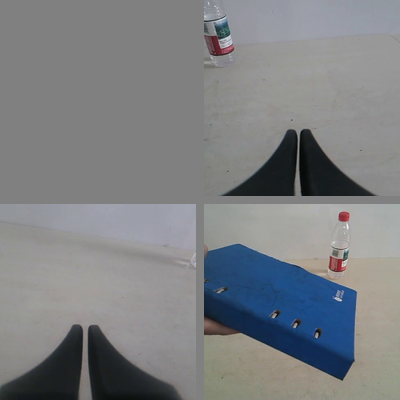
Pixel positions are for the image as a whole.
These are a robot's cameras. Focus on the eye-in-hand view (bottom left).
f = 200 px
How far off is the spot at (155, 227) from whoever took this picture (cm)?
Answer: 65.2cm from the camera.
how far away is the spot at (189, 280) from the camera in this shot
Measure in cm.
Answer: Depth: 55.5cm.
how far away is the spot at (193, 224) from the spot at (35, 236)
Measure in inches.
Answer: About 19.5in.
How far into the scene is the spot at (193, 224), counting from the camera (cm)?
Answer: 65.2cm, roughly.
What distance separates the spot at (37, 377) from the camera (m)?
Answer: About 0.062m from the camera.
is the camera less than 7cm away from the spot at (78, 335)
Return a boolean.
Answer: false
